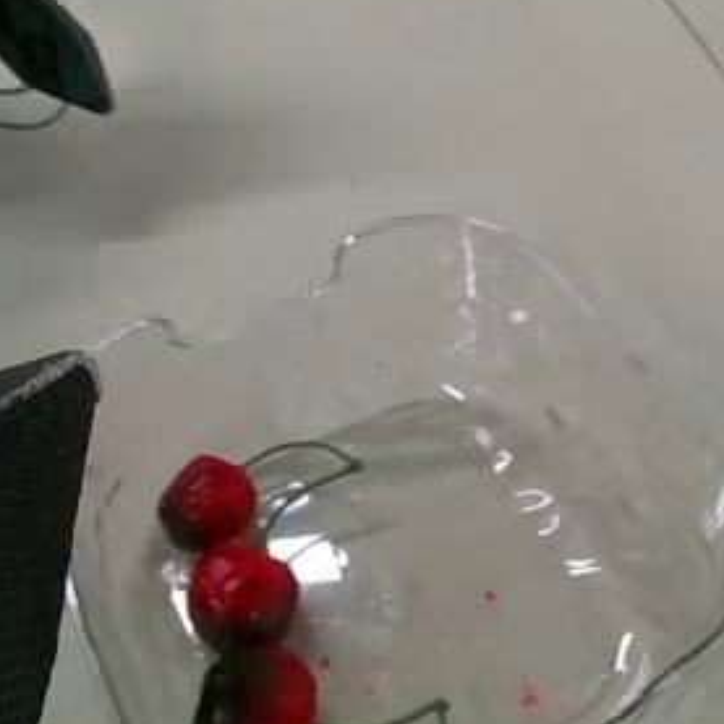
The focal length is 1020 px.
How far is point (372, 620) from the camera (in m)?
0.302
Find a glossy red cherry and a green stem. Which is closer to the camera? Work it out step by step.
Glossy red cherry: pixel (207, 505), depth ≈ 30.4 cm
Green stem: pixel (440, 704), depth ≈ 26.9 cm
Compare the depths: 26.9 < 30.4
Closer to the camera: green stem
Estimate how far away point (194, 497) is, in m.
0.305
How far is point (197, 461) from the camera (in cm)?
31.4
